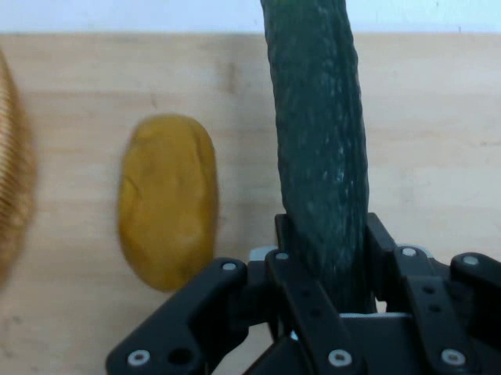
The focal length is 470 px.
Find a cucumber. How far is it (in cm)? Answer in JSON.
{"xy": [317, 156], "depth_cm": 16.8}
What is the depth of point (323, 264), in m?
0.166
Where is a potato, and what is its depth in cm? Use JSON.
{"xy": [166, 199], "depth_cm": 23.2}
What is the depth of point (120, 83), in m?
0.308
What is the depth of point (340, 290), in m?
0.166
